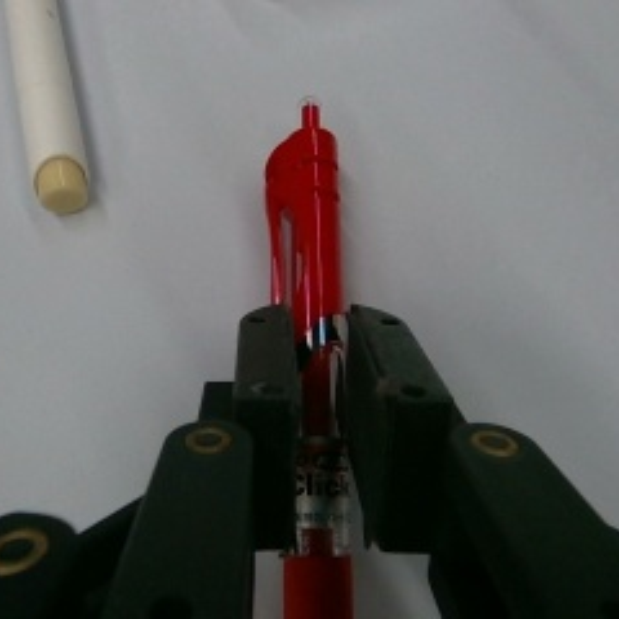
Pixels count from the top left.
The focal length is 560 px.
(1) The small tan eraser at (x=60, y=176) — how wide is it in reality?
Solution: approximately 1.0cm
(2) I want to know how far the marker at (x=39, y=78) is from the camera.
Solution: approximately 13.3cm
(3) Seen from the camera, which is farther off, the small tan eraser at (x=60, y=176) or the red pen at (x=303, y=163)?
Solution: the small tan eraser
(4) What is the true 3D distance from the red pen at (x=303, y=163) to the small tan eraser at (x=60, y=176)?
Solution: approximately 5.5cm
